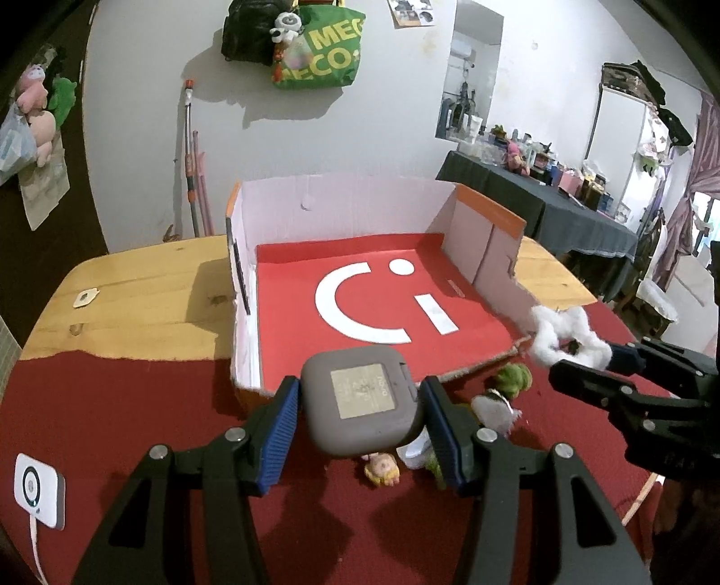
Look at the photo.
The grey square case measures 4.7 cm across.
For the green fuzzy ball versus the scrunchie, closer to the camera is the scrunchie.
